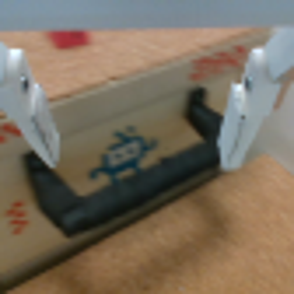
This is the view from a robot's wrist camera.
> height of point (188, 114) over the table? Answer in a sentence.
Its height is 144 millimeters.
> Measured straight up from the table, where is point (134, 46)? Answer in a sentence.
Its height is 217 millimeters.
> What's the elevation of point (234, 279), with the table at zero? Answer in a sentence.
It's 0 millimeters up.
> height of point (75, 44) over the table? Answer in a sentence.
It's 218 millimeters up.
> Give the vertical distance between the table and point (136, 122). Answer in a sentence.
It's 155 millimeters up.
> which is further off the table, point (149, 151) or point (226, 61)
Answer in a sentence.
Point (226, 61) is higher.
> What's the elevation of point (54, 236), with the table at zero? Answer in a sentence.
Its height is 34 millimeters.
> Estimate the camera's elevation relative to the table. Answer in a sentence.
It's 411 millimeters up.
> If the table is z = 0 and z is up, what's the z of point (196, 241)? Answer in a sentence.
Its height is 0 millimeters.
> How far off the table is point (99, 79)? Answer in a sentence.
Its height is 216 millimeters.
